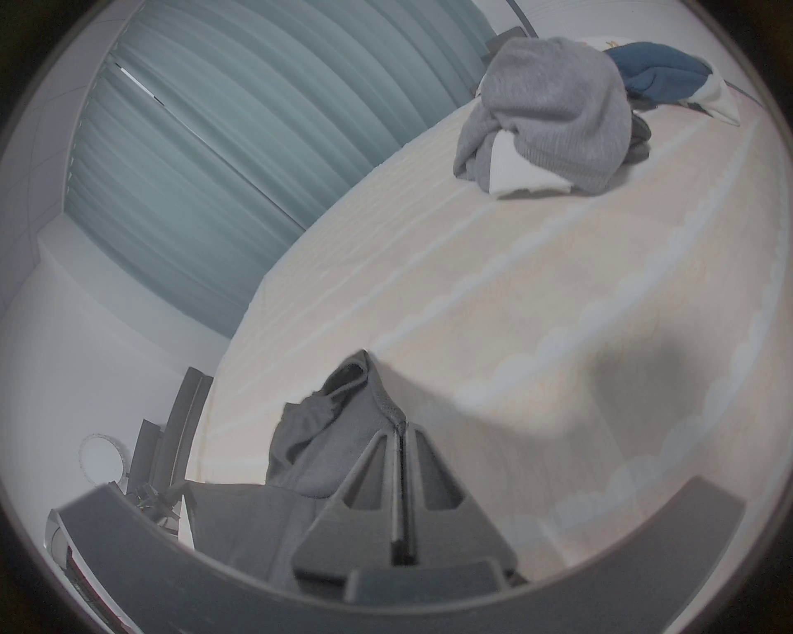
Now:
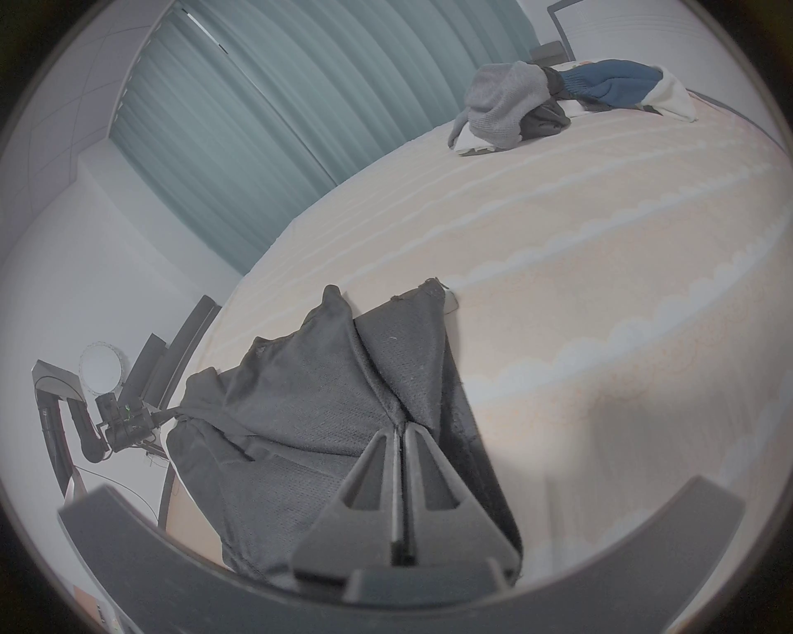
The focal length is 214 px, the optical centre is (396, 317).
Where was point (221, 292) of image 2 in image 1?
[208, 361]
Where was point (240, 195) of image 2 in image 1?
[207, 257]
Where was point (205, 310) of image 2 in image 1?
[194, 383]
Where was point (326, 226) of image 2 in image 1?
[300, 322]
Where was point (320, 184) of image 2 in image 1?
[287, 232]
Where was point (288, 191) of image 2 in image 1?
[256, 245]
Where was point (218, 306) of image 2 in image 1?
[207, 377]
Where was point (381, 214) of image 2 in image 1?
[390, 347]
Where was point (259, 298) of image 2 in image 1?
[238, 436]
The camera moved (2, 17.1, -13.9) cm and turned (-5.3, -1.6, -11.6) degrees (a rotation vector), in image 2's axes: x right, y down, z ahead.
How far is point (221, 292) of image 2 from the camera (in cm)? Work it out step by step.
Match in image 1: (208, 361)
Lens distortion: too large to triangulate
Depth by eye ≈ 196.5 cm
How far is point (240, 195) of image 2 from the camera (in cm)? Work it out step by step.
Match in image 1: (207, 257)
Lens distortion: too large to triangulate
Depth by eye ≈ 149.8 cm
